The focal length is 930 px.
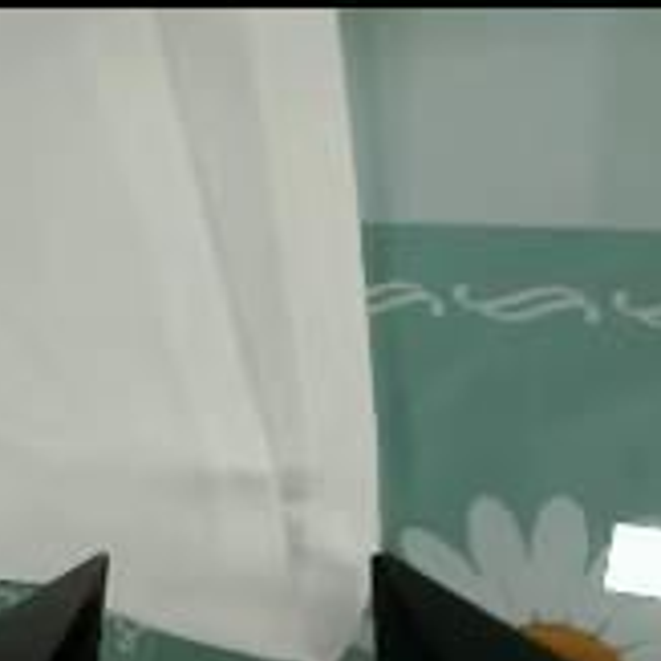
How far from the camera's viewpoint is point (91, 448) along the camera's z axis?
27.5cm

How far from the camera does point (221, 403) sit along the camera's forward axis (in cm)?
25.9

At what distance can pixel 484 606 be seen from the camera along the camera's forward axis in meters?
0.267

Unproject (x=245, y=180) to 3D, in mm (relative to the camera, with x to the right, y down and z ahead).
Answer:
(-21, -37, 231)

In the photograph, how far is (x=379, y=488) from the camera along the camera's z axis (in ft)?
0.850

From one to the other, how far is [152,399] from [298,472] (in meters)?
0.047

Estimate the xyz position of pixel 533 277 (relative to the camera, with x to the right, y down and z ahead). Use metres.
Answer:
(0.047, -0.012, 0.226)

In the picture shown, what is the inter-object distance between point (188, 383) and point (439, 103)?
0.330ft

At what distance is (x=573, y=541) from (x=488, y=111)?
115mm

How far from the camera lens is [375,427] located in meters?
0.251

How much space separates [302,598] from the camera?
28.2 cm

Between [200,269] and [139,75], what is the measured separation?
0.165 feet

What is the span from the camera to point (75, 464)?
10.99 inches

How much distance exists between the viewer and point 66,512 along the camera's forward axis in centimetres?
28.8

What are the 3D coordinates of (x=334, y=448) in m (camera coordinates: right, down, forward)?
(0.001, 0.033, 0.257)

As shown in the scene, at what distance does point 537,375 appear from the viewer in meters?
0.236

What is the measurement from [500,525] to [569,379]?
1.87 inches

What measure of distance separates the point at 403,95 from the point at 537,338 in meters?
0.066
